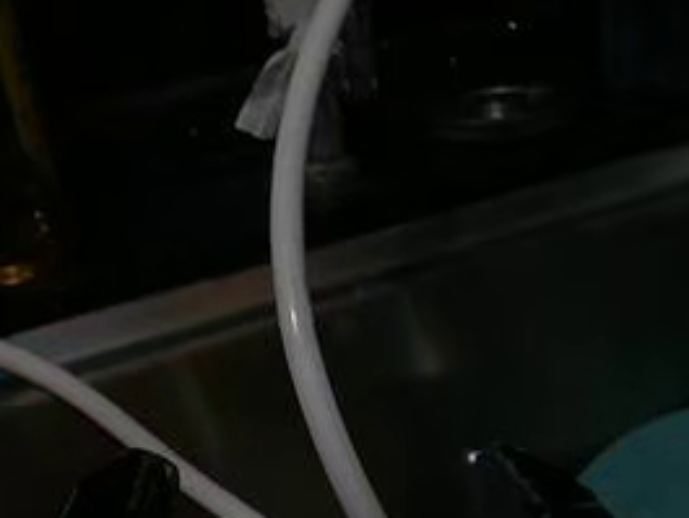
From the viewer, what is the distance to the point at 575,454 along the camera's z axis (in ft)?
1.754

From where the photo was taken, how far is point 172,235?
1.567 feet

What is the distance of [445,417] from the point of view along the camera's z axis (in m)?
0.495

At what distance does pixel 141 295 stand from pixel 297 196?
128mm

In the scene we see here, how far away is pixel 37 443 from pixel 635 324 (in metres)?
0.290

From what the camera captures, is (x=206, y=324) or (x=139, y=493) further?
(x=206, y=324)

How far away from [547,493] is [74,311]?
1.203 ft

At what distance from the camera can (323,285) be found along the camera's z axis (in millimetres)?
464

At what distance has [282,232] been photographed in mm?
334

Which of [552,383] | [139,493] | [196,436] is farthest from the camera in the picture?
[552,383]

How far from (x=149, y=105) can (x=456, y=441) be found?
0.219 meters

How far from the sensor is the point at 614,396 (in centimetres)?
53.5

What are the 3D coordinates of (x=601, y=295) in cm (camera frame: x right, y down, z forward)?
(12.0, 1.8, 51.6)

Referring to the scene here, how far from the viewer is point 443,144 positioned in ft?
1.763

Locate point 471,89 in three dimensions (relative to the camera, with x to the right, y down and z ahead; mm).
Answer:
(64, -87, 573)

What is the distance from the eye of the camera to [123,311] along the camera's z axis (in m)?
0.437

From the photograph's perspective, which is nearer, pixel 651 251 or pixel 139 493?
pixel 139 493

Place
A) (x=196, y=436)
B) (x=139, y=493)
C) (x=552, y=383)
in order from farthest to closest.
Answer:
(x=552, y=383) > (x=196, y=436) > (x=139, y=493)

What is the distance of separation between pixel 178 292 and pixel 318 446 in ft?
0.494

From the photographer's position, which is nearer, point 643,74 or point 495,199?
point 495,199

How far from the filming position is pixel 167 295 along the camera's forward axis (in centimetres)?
44.5

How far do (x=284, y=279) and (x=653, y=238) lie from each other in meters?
0.251

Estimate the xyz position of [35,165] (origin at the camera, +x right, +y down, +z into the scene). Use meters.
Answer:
(-0.128, -0.039, 0.433)
